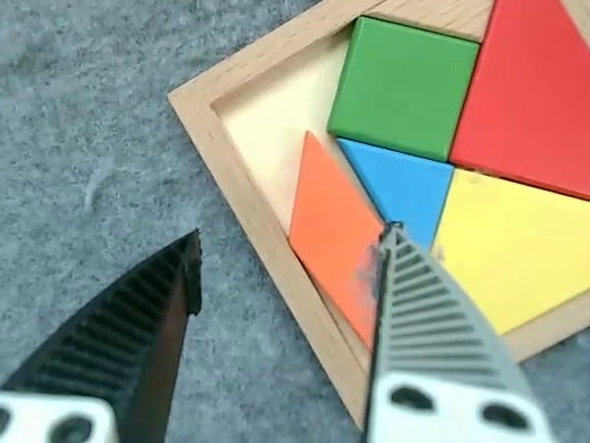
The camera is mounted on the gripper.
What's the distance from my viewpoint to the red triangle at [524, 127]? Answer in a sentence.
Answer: The depth of the red triangle at [524, 127] is 5.7 inches.
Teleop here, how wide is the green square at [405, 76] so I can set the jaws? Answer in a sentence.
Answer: To fit around the green square at [405, 76], the fingers should spread 1.4 inches.
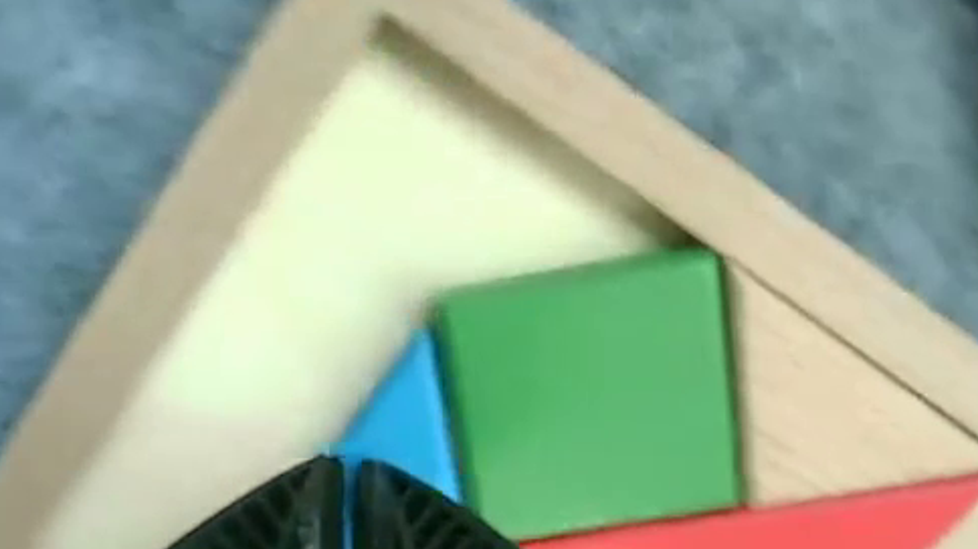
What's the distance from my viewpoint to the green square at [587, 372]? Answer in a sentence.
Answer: The depth of the green square at [587, 372] is 4.5 inches.
